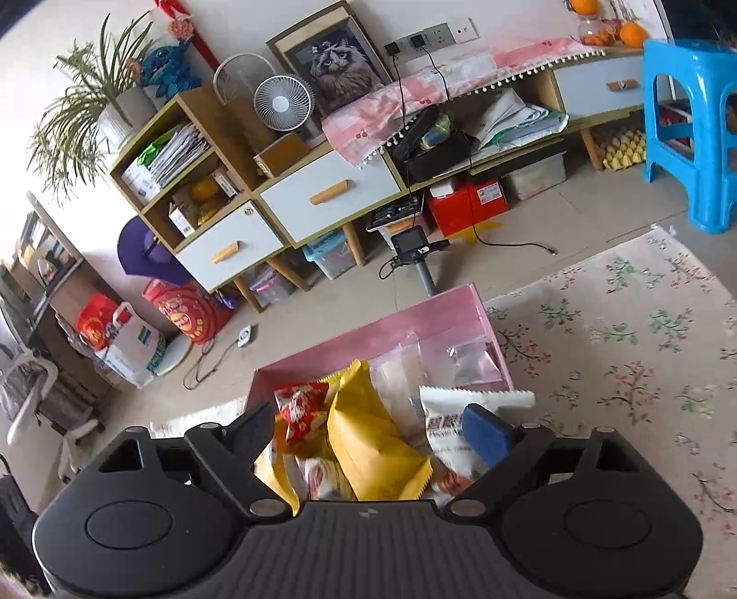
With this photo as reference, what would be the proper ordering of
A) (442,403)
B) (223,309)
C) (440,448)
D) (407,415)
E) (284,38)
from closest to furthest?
(440,448)
(442,403)
(407,415)
(284,38)
(223,309)

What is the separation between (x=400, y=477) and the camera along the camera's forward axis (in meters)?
0.185

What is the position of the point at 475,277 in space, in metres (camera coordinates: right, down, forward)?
(0.271, -0.124, 0.851)

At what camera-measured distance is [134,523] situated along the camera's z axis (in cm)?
4.2

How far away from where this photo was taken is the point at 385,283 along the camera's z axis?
1018 millimetres

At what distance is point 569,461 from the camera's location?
0.076 m

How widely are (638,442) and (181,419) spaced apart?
0.567 m

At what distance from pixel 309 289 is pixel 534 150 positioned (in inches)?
34.43

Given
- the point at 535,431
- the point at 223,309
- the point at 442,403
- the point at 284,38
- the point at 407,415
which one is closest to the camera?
the point at 535,431

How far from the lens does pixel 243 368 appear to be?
1.089 m

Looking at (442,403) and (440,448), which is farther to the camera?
(442,403)

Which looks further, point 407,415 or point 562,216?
point 562,216

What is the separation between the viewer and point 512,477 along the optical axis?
6.6 centimetres

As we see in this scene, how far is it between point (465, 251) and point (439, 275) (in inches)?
4.33

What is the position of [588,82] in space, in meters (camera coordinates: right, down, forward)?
(0.613, -0.680, 0.627)

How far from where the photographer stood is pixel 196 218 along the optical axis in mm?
1019

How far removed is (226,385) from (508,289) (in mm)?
917

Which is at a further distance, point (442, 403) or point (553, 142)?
point (553, 142)

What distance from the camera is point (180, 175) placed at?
843 mm

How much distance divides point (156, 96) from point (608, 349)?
1334 millimetres

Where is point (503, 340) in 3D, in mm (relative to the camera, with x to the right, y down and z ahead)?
(119, 14, 291)

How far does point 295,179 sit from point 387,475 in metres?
0.883

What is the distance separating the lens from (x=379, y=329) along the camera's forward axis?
0.328 meters
